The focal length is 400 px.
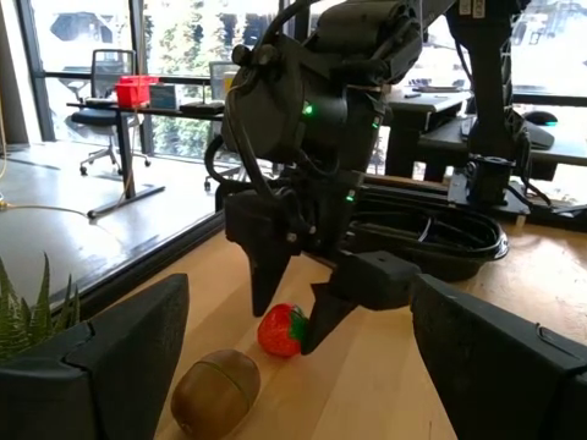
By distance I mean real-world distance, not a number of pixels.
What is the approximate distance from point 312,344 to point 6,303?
0.708 ft

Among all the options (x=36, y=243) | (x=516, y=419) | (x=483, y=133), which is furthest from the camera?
(x=36, y=243)

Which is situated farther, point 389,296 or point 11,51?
point 11,51

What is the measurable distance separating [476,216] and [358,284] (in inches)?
13.37

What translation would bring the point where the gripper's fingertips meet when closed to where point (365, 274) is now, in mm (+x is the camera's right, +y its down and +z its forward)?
(46, 17, 167)

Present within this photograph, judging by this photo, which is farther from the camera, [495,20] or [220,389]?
[495,20]

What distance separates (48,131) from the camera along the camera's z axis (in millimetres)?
3850

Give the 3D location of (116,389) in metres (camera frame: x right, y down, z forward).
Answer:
(-0.030, 0.029, 0.065)

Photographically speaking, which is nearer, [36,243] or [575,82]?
[36,243]

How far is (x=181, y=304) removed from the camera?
0.096 m

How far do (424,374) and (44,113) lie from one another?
448.5cm

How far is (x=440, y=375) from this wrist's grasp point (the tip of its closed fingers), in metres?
0.039

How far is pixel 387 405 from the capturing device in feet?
0.991

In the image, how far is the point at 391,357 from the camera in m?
0.353

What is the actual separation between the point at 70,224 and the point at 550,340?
268.8 centimetres

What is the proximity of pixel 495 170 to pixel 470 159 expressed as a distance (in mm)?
44

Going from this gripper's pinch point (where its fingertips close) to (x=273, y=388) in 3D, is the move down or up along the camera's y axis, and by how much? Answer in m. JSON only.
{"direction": "down", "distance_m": 0.112}

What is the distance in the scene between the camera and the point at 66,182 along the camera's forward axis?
118.99 inches

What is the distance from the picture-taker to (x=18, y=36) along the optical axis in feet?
11.448

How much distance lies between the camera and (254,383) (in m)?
0.274

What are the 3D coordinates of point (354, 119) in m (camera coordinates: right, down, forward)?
(0.041, -0.070, 0.280)

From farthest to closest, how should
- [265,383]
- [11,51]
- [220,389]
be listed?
[11,51] → [265,383] → [220,389]

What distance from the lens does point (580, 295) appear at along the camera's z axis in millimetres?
477

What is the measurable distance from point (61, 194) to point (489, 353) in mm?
3223

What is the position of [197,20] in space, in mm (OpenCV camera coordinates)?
(-781, -1619, 3151)

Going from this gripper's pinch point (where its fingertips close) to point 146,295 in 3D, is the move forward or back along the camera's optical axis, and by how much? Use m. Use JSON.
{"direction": "back", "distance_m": 0.024}

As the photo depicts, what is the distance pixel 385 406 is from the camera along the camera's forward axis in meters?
0.301
